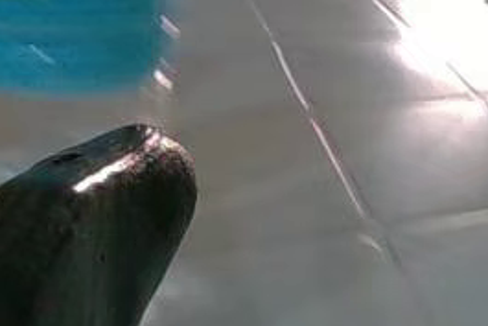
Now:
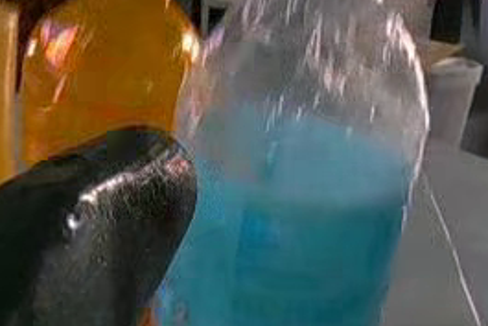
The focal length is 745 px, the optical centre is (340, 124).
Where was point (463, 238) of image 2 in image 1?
[284, 33]
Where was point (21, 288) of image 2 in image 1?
on the gripper
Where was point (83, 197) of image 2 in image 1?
on the gripper
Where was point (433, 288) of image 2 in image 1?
[256, 77]
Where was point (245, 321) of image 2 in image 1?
out of view
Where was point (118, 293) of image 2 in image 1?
on the gripper
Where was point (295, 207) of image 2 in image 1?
out of view
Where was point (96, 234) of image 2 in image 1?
on the gripper
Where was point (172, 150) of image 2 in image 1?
on the gripper
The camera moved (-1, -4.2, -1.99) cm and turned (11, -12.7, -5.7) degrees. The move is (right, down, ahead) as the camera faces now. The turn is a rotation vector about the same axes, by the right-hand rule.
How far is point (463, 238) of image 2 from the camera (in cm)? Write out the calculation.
In image 1: (284, 33)
Lens distortion: small
Without the rotation = (284, 33) rotated by (-11, 12.7, 5.7) degrees = (452, 180)
Parallax in y = 180 − 238 = -58 px
Pixels from centre = 180 − 124 = 56 px
Depth = (focal length × move down − pixels from centre × move ahead) / parallax = (745 × (-4.2) − 56 × (-1.99)) / (-58) = (-3129 − (-111.44)) / (-58) = -3017.56 / (-58) = 52.0 cm
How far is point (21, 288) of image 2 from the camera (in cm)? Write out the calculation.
In image 1: it moves with the camera, so can't triangulate
Estimated depth ≈ 6.0 cm
